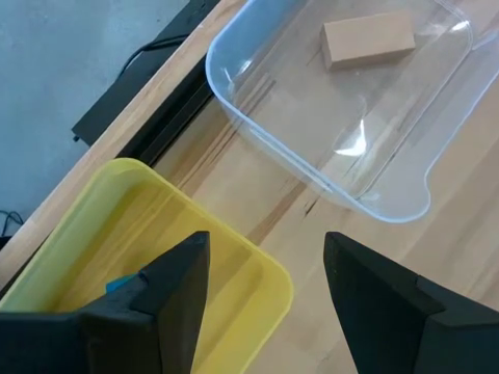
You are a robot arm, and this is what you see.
Prompt: from the fingertips, is the yellow bin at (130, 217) under 90mm away
[A] No
[B] Yes
Response: A

